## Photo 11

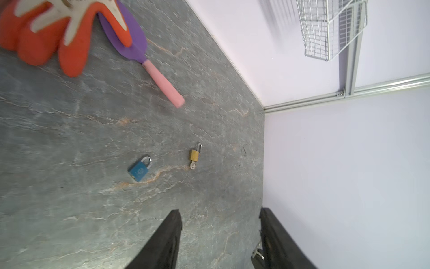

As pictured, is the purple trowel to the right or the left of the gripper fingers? left
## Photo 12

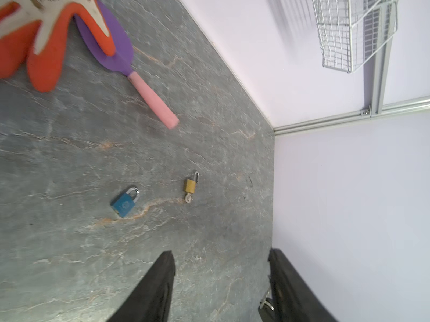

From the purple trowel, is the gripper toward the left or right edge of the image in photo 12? right
